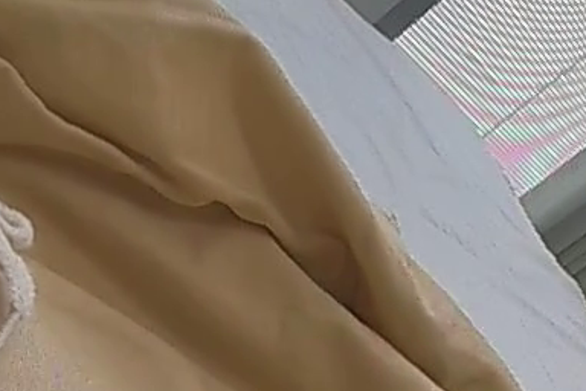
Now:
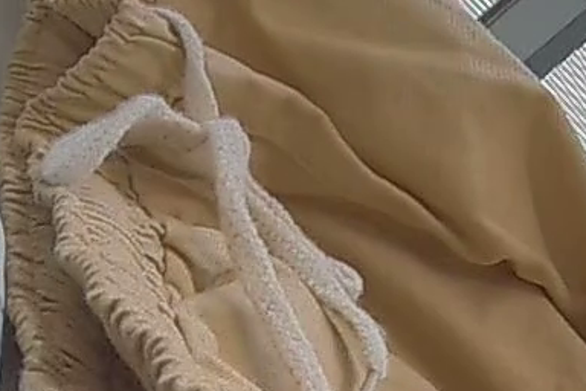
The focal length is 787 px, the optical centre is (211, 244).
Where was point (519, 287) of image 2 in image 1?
[239, 227]
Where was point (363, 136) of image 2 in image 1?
[53, 84]
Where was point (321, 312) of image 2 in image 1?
out of view
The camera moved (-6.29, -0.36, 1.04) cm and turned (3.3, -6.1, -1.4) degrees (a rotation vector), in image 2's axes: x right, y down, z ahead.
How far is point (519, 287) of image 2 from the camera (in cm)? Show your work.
Same point in image 1: (239, 227)
Lens distortion: too large to triangulate
Depth by eye ≈ 24.7 cm
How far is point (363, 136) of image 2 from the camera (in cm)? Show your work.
Same point in image 1: (53, 84)
Lens distortion: small
Corrected for the turn = (53, 84) rotated by (-3.3, 6.1, 1.4) degrees = (143, 130)
Shift in x = 143 - 363 = -220 px
Pixels from centre = 143 - 211 = -68 px
Depth = (focal length · move right - pixels from centre · move ahead) / shift = (787 · (-6.29) - (-68) · 1.04) / (-220) = (-4950.23 - (-70.72)) / (-220) = -4879.51 / (-220) = 22.2 cm
